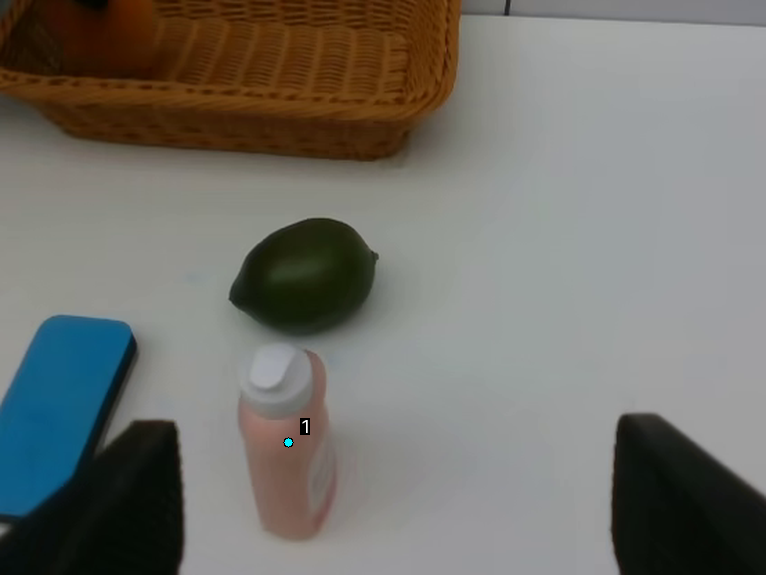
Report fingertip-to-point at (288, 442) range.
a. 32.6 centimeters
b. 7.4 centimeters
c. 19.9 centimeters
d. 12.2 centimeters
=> c
